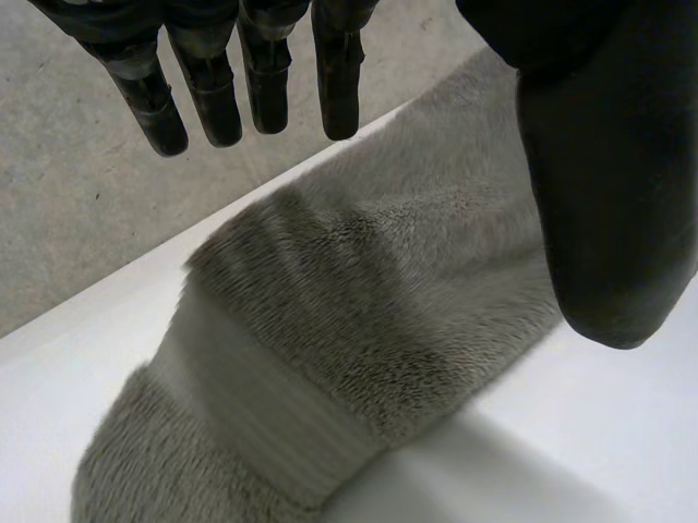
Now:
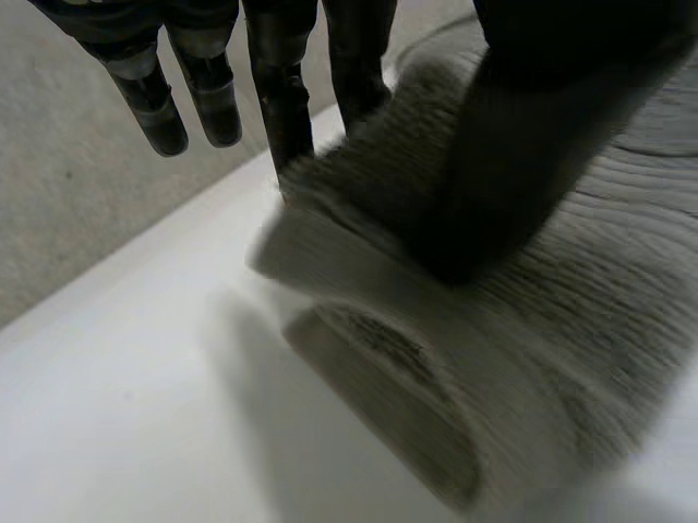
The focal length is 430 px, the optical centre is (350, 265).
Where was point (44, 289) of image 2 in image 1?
[67, 290]
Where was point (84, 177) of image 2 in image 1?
[110, 198]
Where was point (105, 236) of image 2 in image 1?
[122, 249]
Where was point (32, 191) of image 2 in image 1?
[66, 207]
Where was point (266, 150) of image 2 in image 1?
[268, 183]
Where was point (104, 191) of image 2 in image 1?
[125, 210]
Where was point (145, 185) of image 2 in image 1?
[161, 207]
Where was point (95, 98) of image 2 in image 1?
[126, 133]
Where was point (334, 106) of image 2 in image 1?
[330, 148]
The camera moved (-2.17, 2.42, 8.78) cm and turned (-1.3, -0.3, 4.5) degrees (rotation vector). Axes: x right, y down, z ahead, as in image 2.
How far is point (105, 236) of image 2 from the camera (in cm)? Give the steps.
In image 1: (122, 249)
Lens distortion: small
With the camera's turn undone = (122, 249) rotated by (1.3, 0.3, -4.5) degrees = (124, 257)
Parallax in y = 257 - 236 = 21 px
Pixels from centre = 257 - 265 = -8 px
Depth = (focal length · move down - pixels from centre · move ahead) / parallax = (430 · 2.42 - (-8) · 8.78) / 21 = (1040.6 - (-70.24)) / 21 = 1110.84 / 21 = 52.9 cm
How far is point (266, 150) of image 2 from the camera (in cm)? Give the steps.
In image 1: (268, 183)
Lens distortion: small
With the camera's turn undone = (268, 183) rotated by (1.3, 0.3, -4.5) degrees = (263, 180)
Parallax in y = 180 - 150 = 30 px
Pixels from centre = 180 - 265 = -85 px
Depth = (focal length · move down - pixels from centre · move ahead) / parallax = (430 · 2.42 - (-85) · 8.78) / 30 = (1040.6 - (-746.3)) / 30 = 1786.9 / 30 = 59.6 cm
